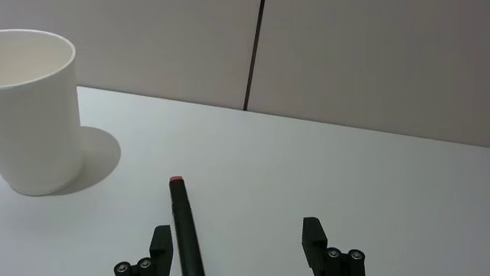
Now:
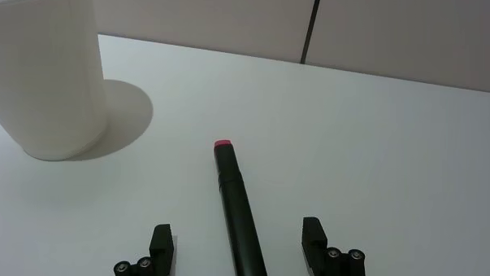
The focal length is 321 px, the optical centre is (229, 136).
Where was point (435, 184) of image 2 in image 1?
[338, 202]
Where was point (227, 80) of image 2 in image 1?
[182, 124]
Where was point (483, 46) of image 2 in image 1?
[374, 97]
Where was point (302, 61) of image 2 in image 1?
[245, 108]
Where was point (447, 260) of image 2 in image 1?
hidden
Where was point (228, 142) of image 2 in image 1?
[180, 177]
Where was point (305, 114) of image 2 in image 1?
[243, 151]
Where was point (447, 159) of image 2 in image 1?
[348, 183]
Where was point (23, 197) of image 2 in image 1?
[14, 227]
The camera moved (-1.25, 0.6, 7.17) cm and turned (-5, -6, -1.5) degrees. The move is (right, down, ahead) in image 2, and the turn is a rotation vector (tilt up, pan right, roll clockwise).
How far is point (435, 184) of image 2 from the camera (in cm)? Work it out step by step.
Match in image 1: (338, 202)
Lens distortion: small
With the camera's turn undone = (338, 202) rotated by (5, 6, 1.5) degrees = (374, 179)
Disparity in x = 374 - 435 = -61 px
Pixels from centre = 374 - 229 = 145 px
Depth = (focal length * move right - pixels from centre * move ahead) / disparity = (321 * (-1.25) - 145 * 7.17) / (-61) = (-401.25 - 1039.65) / (-61) = -1440.9 / (-61) = 23.6 cm
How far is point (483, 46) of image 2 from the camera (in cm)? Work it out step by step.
Match in image 1: (374, 97)
Lens distortion: small
With the camera's turn undone = (374, 97) rotated by (5, 6, 1.5) degrees = (421, 70)
Disparity in x = 421 - 483 = -62 px
Pixels from centre = 421 - 229 = 192 px
Depth = (focal length * move right - pixels from centre * move ahead) / disparity = (321 * (-1.25) - 192 * 7.17) / (-62) = (-401.25 - 1376.64) / (-62) = -1777.89 / (-62) = 28.7 cm
